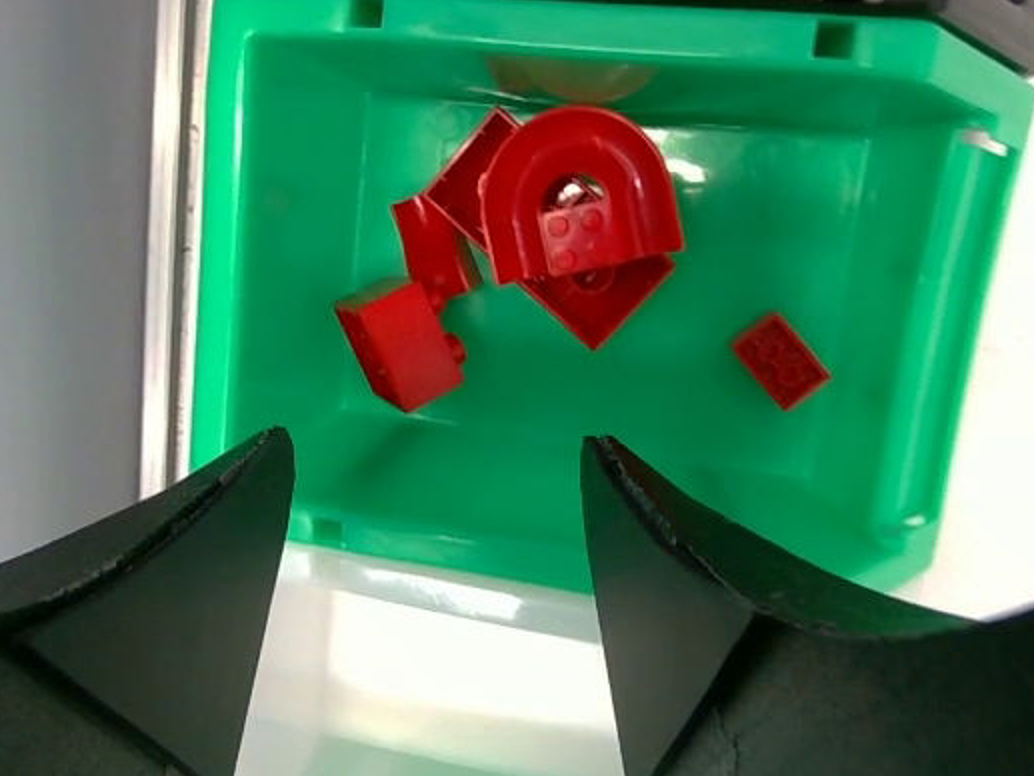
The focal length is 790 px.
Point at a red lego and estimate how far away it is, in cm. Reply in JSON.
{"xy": [773, 349], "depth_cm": 21.7}
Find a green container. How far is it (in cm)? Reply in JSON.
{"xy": [843, 149], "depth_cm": 21.2}
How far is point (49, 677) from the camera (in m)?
0.066
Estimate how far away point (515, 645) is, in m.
0.258
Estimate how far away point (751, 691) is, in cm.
6.3
